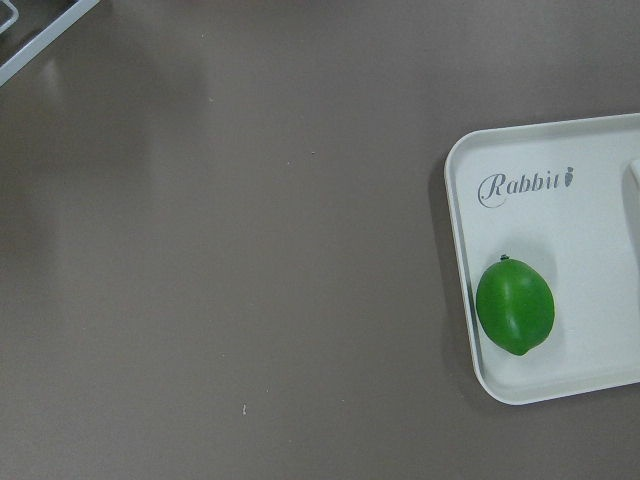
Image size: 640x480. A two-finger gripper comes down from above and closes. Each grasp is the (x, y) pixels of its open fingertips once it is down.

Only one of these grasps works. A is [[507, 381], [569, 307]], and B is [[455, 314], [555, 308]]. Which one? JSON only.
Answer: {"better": "B", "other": "slips"}

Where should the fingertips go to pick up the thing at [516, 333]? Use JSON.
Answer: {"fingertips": [[499, 247], [515, 359]]}

